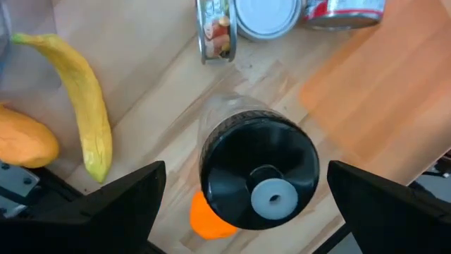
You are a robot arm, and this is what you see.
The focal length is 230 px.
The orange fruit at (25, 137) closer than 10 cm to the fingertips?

Nope.

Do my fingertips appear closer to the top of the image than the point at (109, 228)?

Yep.

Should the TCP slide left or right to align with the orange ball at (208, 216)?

Left.

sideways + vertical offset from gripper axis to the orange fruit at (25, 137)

Left: 24.4 cm and down: 4.3 cm.

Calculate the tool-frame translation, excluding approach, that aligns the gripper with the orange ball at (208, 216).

Left: 3.5 cm and down: 15.2 cm.

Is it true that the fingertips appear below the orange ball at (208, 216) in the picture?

Nope.

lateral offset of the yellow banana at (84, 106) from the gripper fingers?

Left: 18.7 cm.

